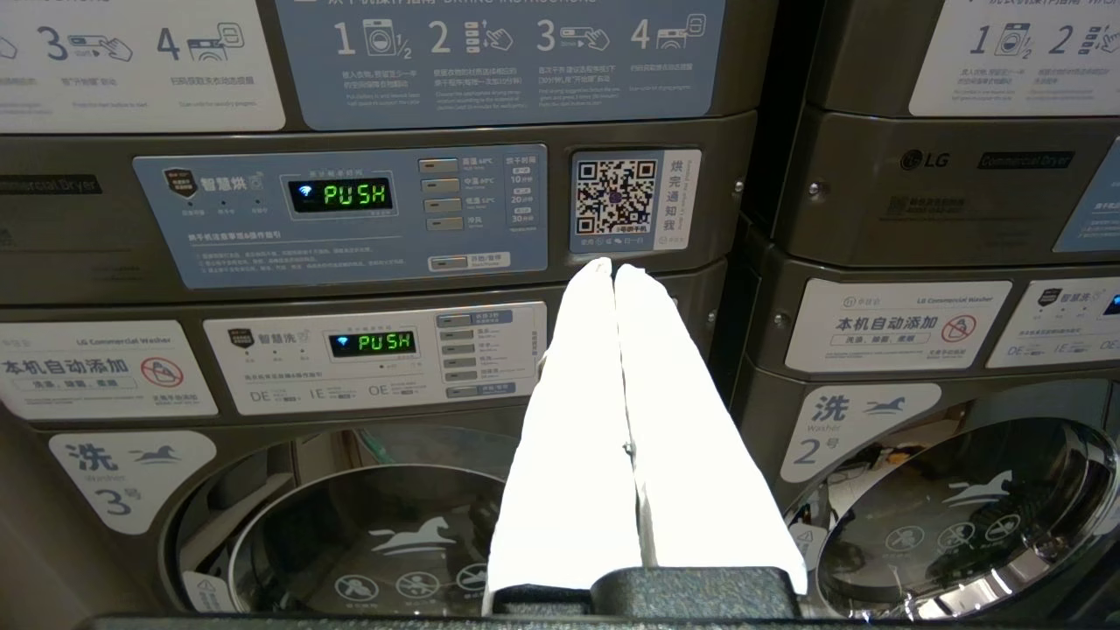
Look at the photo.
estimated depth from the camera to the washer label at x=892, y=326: 21.6 in.
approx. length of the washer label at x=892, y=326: 7.6 in.
